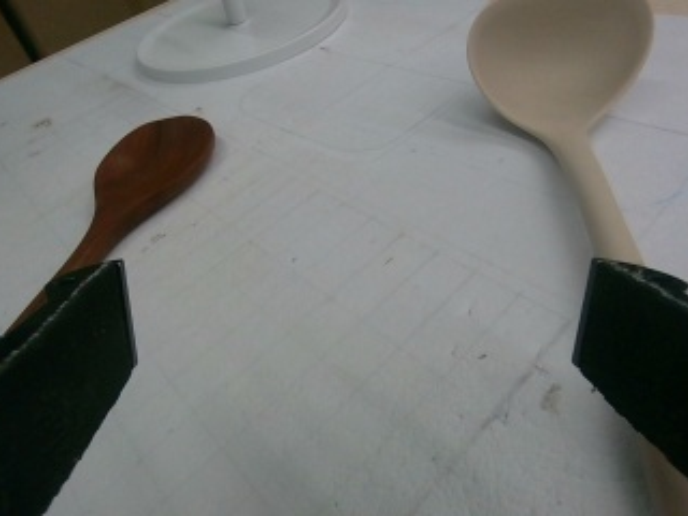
Operator: Which is the more faraway one, the spot at [207, 308] or the dark brown spoon at [142, 162]?
A: the dark brown spoon at [142, 162] B: the spot at [207, 308]
Robot: A
Operator: how far is it the spot at [467, 342] to the pale wooden spoon at [562, 65]
A: 170 millimetres B: 626 millimetres C: 326 millimetres D: 1202 millimetres
Robot: A
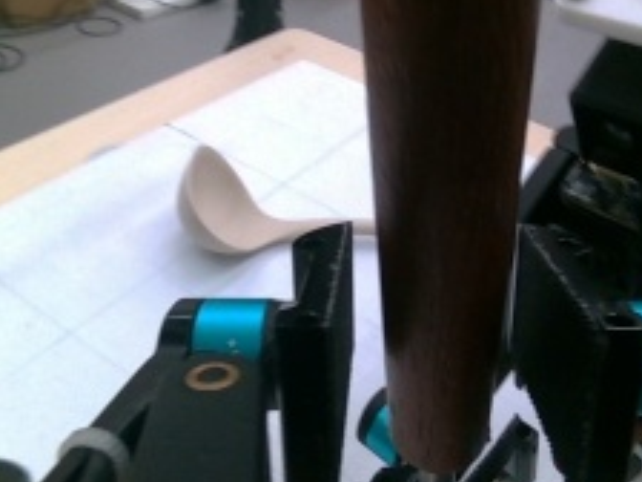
Operator: Which is the more faraway one, the spot at [236, 337] or the wooden spoon at [247, 205]?
A: the wooden spoon at [247, 205] B: the spot at [236, 337]
Robot: A
Operator: how far is it the spot at [164, 96] to the wooden spoon at [247, 205]
A: 103 millimetres B: 221 millimetres
Robot: B
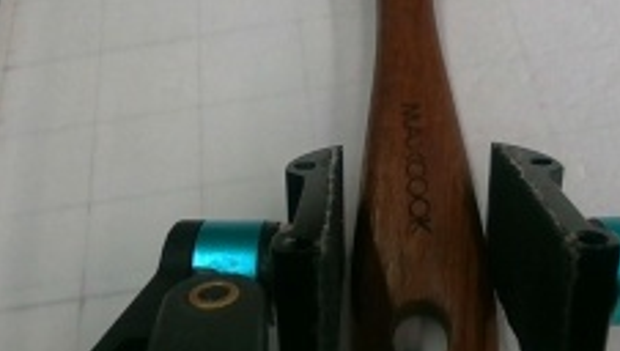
Operator: Which is the more faraway one, the spot at [4, 122] or the spoon at [412, 122]?
A: the spoon at [412, 122] B: the spot at [4, 122]
Robot: B
Operator: how far is it the spot at [4, 122] to the spoon at [412, 122]
A: 45 millimetres B: 95 millimetres
Robot: B
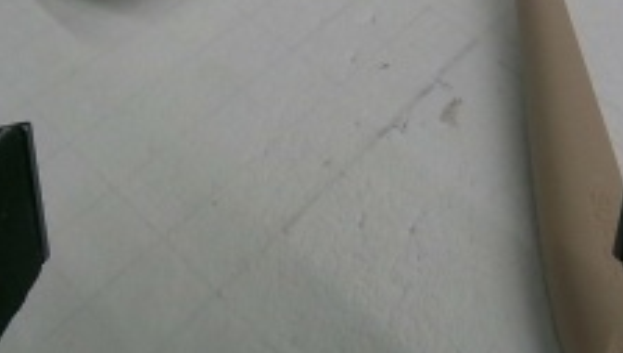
Operator: how far is it the spot at [593, 151] to the pale handle at [565, 173]
Use mm.
Robot: 10 millimetres
